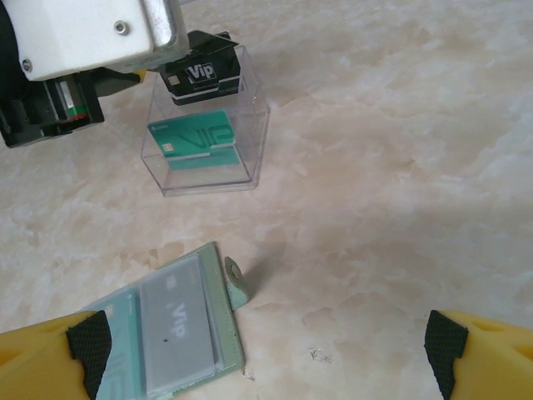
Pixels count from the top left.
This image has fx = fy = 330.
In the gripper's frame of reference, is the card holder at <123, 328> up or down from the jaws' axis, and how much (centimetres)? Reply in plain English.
Estimate: 13.8 centimetres down.
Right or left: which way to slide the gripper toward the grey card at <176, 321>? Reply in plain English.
The answer is left.
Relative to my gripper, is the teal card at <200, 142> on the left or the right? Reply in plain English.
Going by the photo, left.
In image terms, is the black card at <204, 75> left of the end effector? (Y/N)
Y.
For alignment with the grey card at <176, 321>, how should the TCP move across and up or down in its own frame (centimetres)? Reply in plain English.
Move 7.0 centimetres left and 12.2 centimetres down.
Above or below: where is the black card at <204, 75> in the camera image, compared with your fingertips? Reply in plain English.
In the camera image, the black card at <204, 75> is above the fingertips.
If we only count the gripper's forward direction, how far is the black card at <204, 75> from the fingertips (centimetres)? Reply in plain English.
About 27.3 centimetres along the axis.
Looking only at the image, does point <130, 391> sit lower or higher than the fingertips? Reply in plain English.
In the image, point <130, 391> appears lower than the fingertips.
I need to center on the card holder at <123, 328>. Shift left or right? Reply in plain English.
Left, I think.
